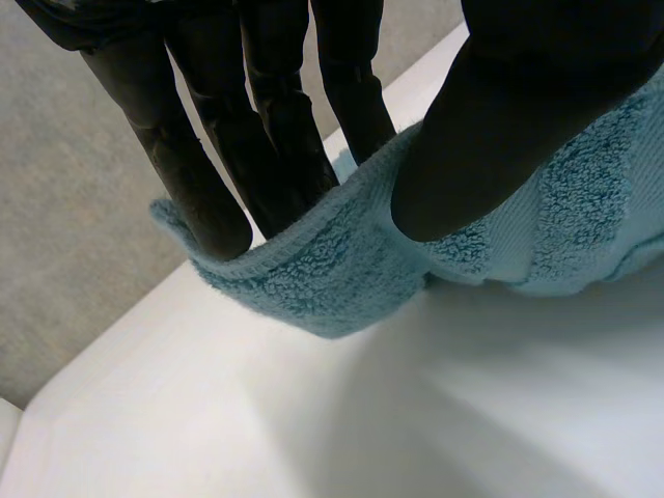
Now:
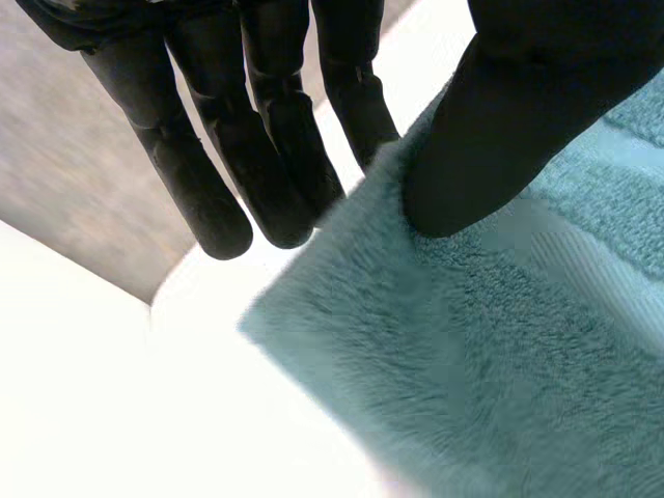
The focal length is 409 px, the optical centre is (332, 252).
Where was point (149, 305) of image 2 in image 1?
[23, 410]
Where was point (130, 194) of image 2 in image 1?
[24, 289]
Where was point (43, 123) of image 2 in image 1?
out of view
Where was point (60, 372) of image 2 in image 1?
out of view
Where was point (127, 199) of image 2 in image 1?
[19, 294]
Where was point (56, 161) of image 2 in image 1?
out of view
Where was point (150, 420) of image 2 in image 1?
out of view
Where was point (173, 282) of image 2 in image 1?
[56, 386]
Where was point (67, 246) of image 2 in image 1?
out of view
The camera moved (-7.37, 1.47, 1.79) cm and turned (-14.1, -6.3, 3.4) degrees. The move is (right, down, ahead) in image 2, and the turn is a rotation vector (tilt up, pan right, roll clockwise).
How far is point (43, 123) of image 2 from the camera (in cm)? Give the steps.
Same point in image 1: out of view, so can't triangulate
Depth ~ 51.6 cm
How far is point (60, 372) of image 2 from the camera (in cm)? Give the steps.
Same point in image 1: out of view, so can't triangulate
Depth ~ 38.7 cm
